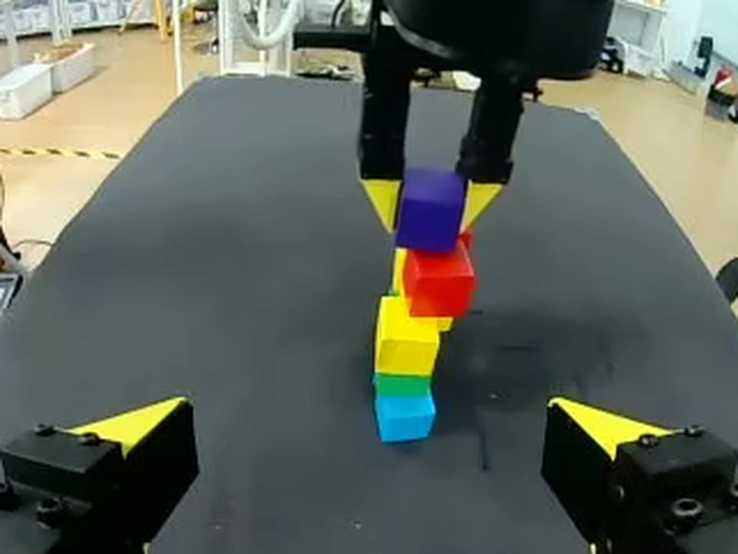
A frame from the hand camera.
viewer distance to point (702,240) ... 1853 mm.
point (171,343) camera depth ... 334 mm.
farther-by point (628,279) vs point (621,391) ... 99 mm.
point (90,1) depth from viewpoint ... 3433 mm.
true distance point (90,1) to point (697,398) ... 4976 mm.
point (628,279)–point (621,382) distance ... 135 mm.
